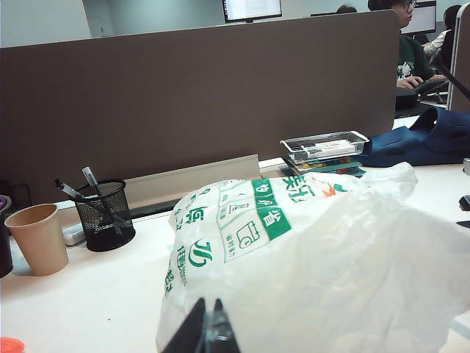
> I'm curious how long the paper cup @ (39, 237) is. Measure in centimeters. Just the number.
11.0
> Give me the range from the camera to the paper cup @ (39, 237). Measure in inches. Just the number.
19.3
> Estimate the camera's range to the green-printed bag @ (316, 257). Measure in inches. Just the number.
10.7
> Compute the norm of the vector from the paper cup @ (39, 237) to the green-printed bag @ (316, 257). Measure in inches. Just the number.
16.5
